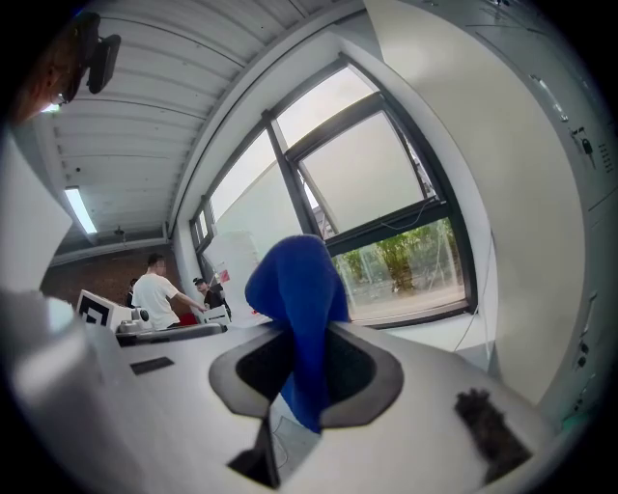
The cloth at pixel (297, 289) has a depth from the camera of nine centimetres.
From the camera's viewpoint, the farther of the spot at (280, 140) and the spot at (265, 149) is the spot at (265, 149).
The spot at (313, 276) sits ten centimetres from the camera.
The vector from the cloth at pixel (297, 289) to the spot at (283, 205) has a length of one hundred twenty-six centimetres.
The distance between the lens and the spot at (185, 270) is two hundred twenty-five centimetres.
